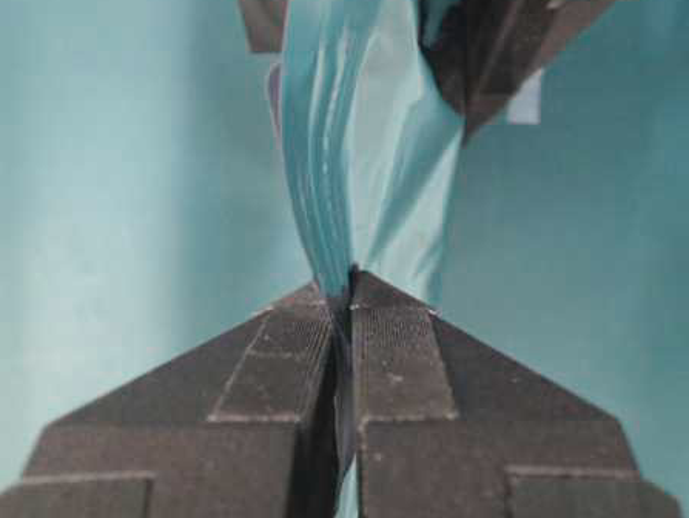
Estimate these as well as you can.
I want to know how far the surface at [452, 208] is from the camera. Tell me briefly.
From the lens, the surface at [452, 208] is about 0.305m away.
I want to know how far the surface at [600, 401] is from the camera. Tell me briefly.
From the lens, the surface at [600, 401] is about 0.332m away.
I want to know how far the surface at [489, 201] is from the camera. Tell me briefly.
From the lens, the surface at [489, 201] is about 0.306m away.
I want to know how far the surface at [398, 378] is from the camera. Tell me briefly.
From the lens, the surface at [398, 378] is about 0.103m away.
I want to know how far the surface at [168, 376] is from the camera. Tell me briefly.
From the lens, the surface at [168, 376] is about 0.104m away.
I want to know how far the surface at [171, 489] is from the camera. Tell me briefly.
From the lens, the surface at [171, 489] is about 0.080m away.
